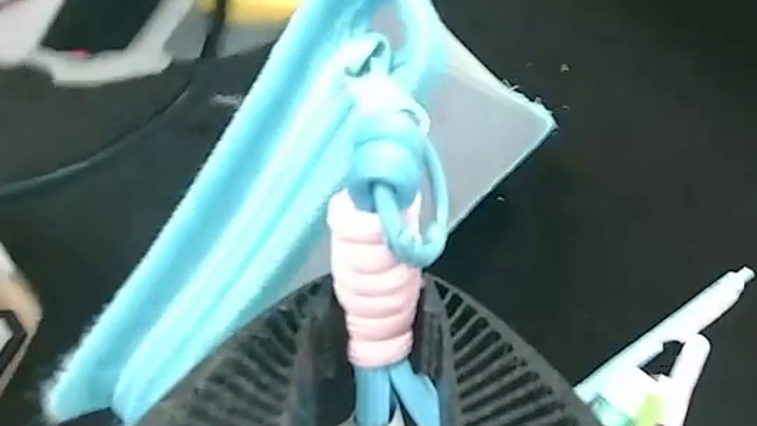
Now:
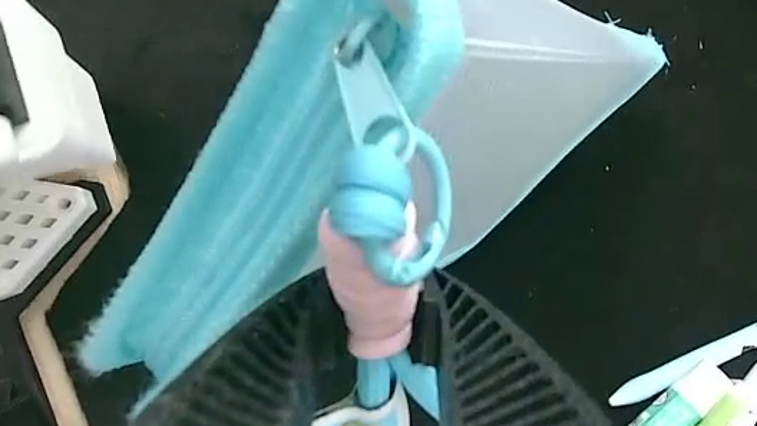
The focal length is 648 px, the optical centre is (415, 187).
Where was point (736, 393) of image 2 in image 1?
[661, 390]
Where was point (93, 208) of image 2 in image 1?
[8, 335]
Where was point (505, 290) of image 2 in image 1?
hidden
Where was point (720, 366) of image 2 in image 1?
[641, 367]
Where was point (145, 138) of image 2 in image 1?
[49, 259]
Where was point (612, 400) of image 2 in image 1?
hidden
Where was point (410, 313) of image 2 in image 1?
moved
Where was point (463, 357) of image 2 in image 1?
on the gripper
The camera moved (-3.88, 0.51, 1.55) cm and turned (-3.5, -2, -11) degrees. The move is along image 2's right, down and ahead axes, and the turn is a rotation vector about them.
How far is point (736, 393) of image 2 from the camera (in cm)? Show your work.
Match in image 1: (661, 390)
Lens distortion: small
With the camera's turn undone = (661, 390) rotated by (3.5, 2, 11) degrees = (643, 395)
Shift in x = 643 - 736 = -93 px
Pixels from centre = 643 - 415 = 228 px
Depth = (focal length × move right - pixels from centre × move ahead) / shift = (648 × (-3.88) - 228 × 1.55) / (-93) = (-2514.24 - 353.4) / (-93) = -2867.64 / (-93) = 30.8 cm
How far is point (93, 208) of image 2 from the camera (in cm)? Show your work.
Match in image 1: (8, 335)
Lens distortion: small
With the camera's turn undone = (8, 335) rotated by (3.5, 2, 11) degrees = (26, 216)
Shift in x = 26 - 93 = -67 px
Pixels from centre = 26 - 415 = -389 px
Depth = (focal length × move right - pixels from centre × move ahead) / shift = (648 × (-3.88) - (-389) × 1.55) / (-67) = (-2514.24 - (-602.95)) / (-67) = -1911.29 / (-67) = 28.5 cm
